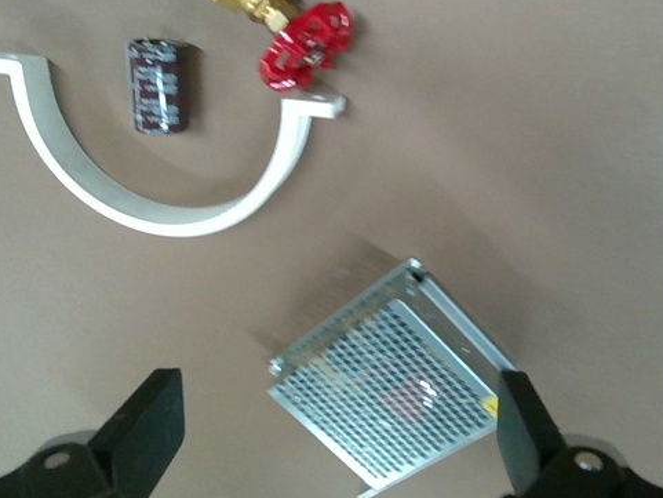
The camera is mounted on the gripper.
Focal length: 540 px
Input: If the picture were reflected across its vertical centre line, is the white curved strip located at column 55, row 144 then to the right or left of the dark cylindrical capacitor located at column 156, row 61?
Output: right
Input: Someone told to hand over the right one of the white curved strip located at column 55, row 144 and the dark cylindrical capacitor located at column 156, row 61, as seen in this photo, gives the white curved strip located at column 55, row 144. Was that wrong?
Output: yes
